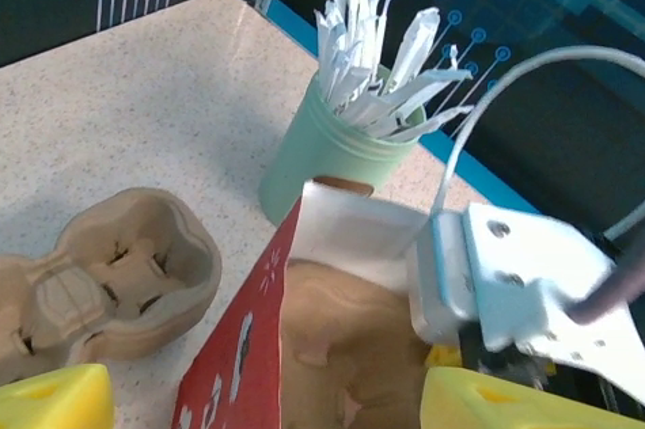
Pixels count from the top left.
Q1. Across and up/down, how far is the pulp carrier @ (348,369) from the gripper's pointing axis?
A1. right: 4.5 cm, then down: 14.2 cm

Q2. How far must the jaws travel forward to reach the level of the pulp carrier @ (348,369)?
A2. 14.8 cm

